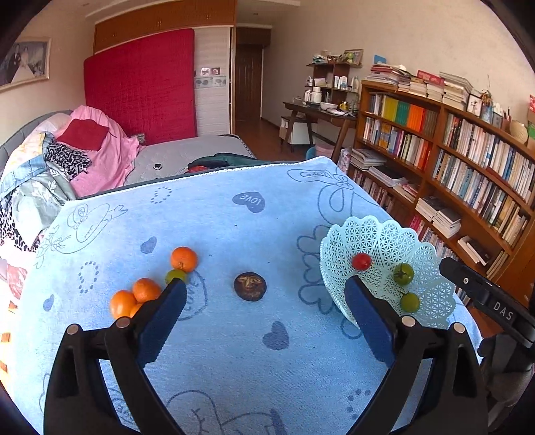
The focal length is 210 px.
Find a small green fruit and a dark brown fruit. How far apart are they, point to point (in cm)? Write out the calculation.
Small green fruit: pixel (177, 272), depth ≈ 24.9 cm
Dark brown fruit: pixel (249, 286), depth ≈ 24.7 cm
Offset in the image plane ≈ 9.8 cm
Depth offset = 24.9 − 24.7 = 0.2 cm
Distance = √(offset in the image plane² + depth offset²) = √(9.8² + 0.2²) = 9.8 cm
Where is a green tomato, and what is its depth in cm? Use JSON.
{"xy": [404, 274], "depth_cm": 24.2}
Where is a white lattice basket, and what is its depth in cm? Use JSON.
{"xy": [391, 245], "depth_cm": 29.7}
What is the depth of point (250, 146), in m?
3.05
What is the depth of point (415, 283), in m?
0.25
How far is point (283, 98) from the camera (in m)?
3.60
